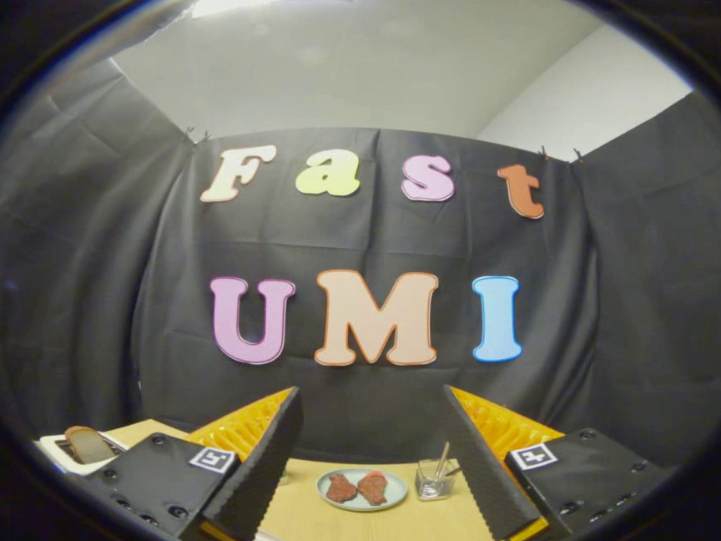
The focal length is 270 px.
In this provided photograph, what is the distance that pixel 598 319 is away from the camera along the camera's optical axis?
671 mm

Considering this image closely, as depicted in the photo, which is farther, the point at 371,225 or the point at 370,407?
the point at 371,225

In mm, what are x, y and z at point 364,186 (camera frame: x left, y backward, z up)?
(-9, -848, 312)

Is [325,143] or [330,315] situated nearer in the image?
[330,315]

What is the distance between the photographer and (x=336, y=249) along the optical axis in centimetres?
79.3

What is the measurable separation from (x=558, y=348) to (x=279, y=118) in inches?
102.55

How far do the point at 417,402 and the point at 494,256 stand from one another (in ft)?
1.82

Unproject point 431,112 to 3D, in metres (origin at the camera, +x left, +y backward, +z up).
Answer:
(-0.585, -1.969, 1.614)

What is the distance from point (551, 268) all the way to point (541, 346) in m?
0.30

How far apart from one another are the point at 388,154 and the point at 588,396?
123.4 centimetres

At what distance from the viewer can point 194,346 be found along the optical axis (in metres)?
0.72

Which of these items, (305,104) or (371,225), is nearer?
(371,225)

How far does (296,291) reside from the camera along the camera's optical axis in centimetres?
76.4

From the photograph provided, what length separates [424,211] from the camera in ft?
2.70

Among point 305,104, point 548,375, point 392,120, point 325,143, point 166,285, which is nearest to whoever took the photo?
point 548,375

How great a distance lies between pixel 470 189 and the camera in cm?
84.3

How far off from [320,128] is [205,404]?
47.41 inches

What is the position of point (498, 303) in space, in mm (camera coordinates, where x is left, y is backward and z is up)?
(-410, -734, -109)

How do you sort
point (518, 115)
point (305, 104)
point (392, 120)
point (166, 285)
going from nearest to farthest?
point (166, 285), point (518, 115), point (305, 104), point (392, 120)

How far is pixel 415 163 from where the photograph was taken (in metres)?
0.88

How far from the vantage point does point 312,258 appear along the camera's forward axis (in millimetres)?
788

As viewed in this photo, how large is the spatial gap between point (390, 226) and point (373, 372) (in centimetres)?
48.9

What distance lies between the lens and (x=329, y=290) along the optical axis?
29.72 inches
